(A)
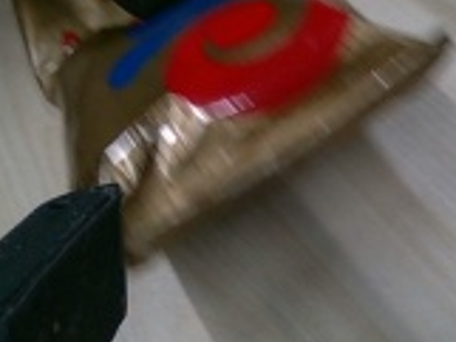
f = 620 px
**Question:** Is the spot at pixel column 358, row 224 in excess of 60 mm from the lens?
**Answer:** Yes

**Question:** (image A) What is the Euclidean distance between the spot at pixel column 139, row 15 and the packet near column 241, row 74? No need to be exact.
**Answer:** 70 mm

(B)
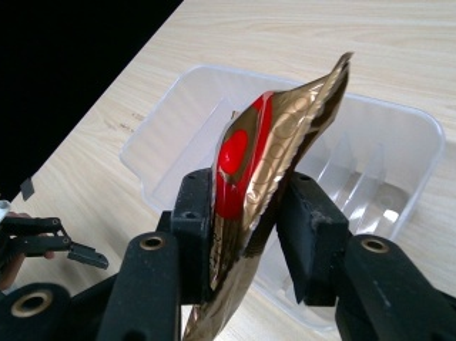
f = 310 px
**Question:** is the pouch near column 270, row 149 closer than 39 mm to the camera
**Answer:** No

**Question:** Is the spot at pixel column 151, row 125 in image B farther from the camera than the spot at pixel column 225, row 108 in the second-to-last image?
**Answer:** Yes

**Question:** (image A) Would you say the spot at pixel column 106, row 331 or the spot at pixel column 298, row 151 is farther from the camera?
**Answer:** The spot at pixel column 298, row 151

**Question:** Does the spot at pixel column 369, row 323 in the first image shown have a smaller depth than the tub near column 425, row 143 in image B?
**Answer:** Yes

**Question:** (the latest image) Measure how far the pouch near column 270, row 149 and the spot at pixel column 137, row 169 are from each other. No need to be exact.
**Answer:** 245 mm

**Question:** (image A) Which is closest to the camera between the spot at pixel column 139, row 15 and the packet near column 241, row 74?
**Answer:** The packet near column 241, row 74

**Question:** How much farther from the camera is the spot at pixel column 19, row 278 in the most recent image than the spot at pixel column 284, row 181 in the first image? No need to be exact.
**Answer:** 239 mm

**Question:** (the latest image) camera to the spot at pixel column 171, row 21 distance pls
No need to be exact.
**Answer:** 569 mm

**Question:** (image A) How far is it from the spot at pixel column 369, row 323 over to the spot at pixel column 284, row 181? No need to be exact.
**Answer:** 45 mm

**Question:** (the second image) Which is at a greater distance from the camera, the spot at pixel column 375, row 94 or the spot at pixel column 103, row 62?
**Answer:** The spot at pixel column 103, row 62

